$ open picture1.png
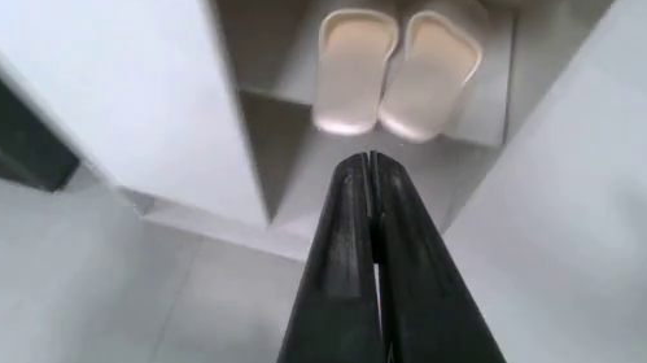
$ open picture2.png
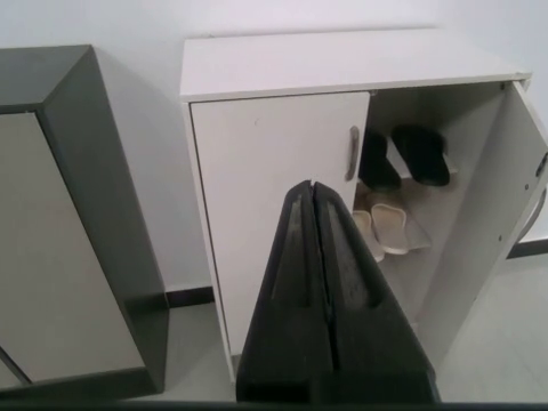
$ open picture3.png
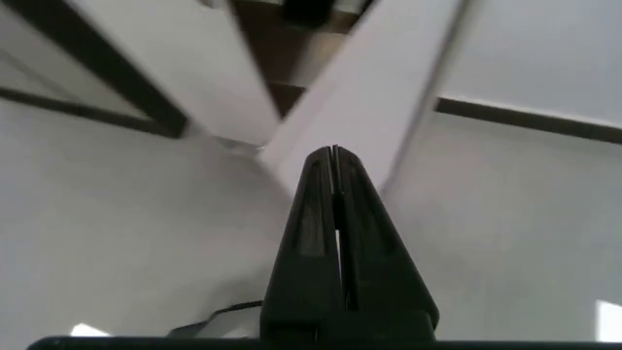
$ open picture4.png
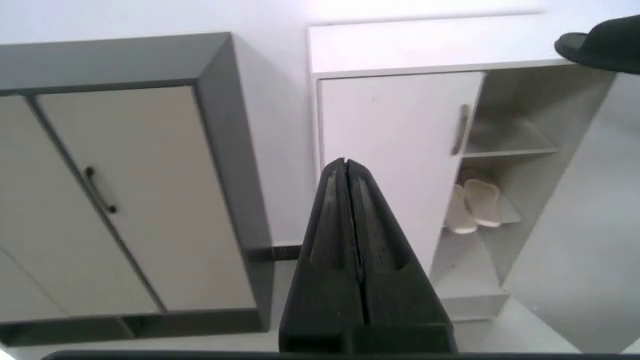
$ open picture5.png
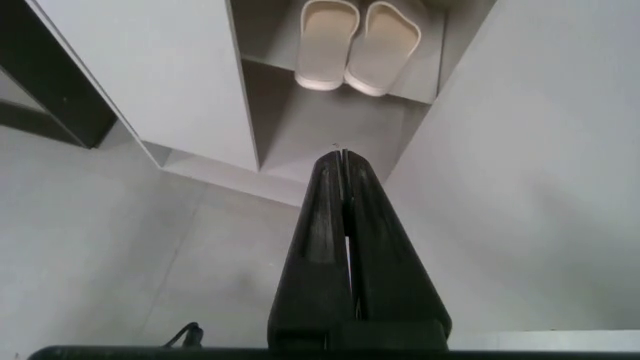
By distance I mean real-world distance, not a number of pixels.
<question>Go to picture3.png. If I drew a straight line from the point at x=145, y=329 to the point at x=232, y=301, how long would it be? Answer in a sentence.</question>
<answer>The point at x=145, y=329 and the point at x=232, y=301 sit about 30.0 cm from each other.</answer>
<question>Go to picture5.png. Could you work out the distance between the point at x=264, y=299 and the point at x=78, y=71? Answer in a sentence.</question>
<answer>The segment joining the point at x=264, y=299 and the point at x=78, y=71 has a length of 64.2 cm.</answer>
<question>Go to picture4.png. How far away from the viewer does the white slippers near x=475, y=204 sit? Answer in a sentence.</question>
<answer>From the lens, the white slippers near x=475, y=204 are about 80.2 cm away.</answer>
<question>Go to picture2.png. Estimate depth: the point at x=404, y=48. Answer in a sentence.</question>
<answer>The point at x=404, y=48 has a depth from the camera of 62.6 cm.</answer>
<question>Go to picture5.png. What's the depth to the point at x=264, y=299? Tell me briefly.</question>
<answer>The depth of the point at x=264, y=299 is 70.4 cm.</answer>
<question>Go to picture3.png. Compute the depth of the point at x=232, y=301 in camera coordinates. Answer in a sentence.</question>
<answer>The picture puts the point at x=232, y=301 at a depth of 98.3 cm.</answer>
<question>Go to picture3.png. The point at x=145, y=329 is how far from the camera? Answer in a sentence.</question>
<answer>The z-distance from the camera to the point at x=145, y=329 is 100.3 cm.</answer>
